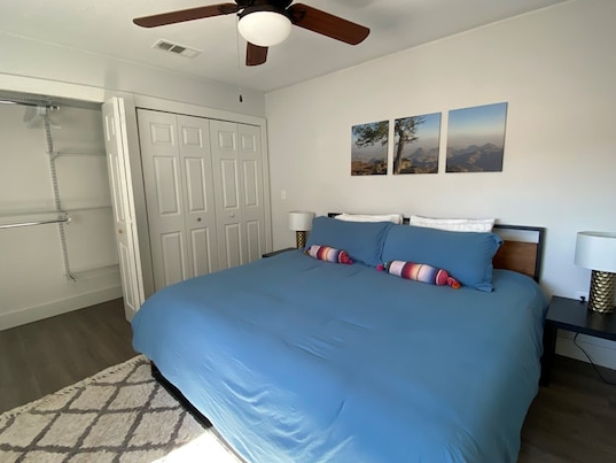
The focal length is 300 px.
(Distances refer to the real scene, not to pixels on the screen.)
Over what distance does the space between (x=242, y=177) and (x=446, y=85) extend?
97.2 inches

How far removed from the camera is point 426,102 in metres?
2.72

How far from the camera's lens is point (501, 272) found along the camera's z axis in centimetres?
235

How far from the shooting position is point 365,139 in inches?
124

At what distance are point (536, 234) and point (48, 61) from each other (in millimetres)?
4114

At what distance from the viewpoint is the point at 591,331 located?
1.85m

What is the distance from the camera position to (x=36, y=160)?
305cm

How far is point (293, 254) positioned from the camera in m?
2.97

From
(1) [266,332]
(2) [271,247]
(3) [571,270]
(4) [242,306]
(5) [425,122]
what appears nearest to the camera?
(1) [266,332]

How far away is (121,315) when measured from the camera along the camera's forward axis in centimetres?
322

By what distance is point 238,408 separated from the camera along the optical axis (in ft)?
4.36

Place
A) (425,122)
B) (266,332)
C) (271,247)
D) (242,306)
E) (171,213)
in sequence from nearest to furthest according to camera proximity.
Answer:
(266,332), (242,306), (425,122), (171,213), (271,247)

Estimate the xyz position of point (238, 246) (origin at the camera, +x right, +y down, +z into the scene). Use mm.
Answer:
(-923, 188, 3941)

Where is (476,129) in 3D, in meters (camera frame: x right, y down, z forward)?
(1.38, -0.84, 2.51)

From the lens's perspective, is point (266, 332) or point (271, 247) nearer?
point (266, 332)

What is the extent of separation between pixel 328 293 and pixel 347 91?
2264 mm

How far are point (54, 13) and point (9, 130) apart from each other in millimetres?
1631

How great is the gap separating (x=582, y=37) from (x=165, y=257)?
393 centimetres

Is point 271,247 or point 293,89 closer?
point 293,89

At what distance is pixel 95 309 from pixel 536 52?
15.6 feet

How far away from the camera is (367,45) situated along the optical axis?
2.62 m

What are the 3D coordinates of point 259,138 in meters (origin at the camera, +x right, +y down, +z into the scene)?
(-0.65, -1.25, 4.00)

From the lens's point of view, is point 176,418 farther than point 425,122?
No
